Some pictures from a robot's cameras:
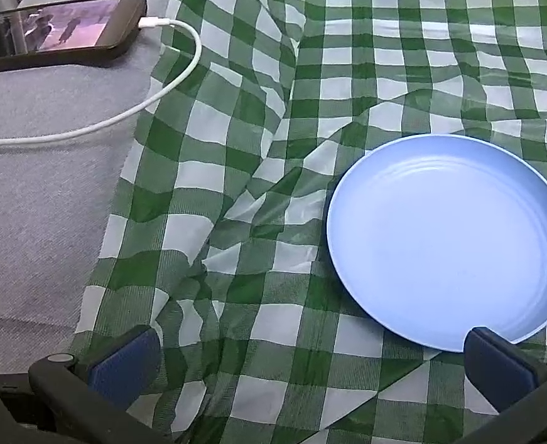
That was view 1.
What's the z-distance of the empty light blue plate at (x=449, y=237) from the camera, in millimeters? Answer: 347
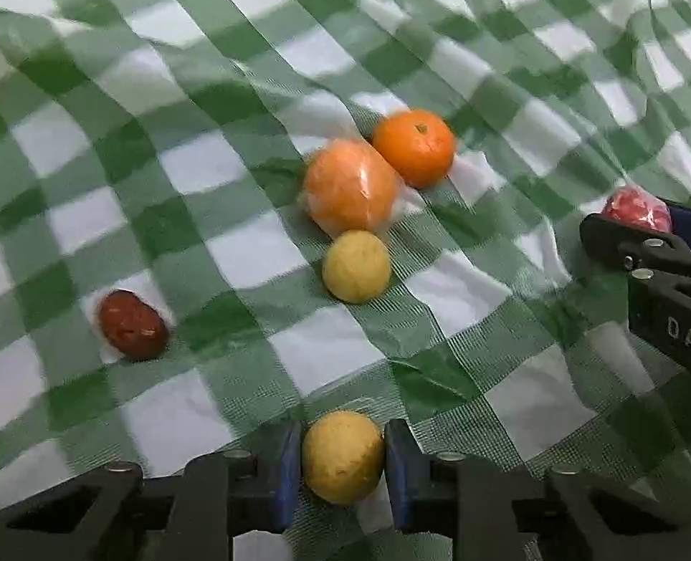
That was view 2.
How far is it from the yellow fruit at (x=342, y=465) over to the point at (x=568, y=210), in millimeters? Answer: 159
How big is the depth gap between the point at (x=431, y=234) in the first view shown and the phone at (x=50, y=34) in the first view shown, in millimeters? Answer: 54
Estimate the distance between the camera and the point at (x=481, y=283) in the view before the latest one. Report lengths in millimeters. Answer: 322
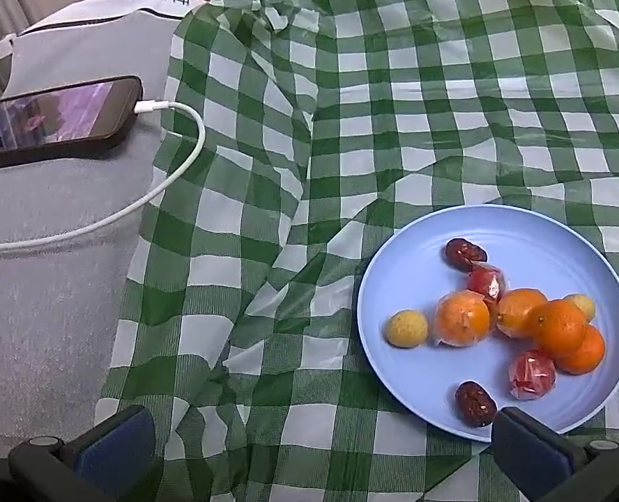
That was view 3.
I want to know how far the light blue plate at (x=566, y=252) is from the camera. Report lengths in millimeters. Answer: 366
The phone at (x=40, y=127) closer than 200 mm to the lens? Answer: No
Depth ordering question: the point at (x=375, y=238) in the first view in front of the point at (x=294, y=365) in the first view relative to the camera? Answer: No
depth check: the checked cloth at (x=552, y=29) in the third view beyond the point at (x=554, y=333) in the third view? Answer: Yes
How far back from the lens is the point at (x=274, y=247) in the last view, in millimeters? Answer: 363
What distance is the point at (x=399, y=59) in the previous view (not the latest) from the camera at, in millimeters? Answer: 277
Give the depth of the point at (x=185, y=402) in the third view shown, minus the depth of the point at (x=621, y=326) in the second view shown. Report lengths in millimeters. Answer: 47
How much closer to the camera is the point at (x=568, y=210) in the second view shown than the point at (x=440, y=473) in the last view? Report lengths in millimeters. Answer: 58
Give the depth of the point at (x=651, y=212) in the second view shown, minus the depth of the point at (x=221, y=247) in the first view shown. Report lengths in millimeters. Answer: -173
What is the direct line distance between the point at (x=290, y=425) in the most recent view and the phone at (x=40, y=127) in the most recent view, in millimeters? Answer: 260
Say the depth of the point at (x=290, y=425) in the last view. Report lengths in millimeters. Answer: 320
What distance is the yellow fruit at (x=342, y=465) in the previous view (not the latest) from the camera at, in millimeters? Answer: 132
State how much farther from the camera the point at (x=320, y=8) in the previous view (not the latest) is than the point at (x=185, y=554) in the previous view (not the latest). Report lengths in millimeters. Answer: 220
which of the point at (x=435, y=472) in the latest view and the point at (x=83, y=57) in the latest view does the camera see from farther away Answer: point at (x=83, y=57) in the latest view
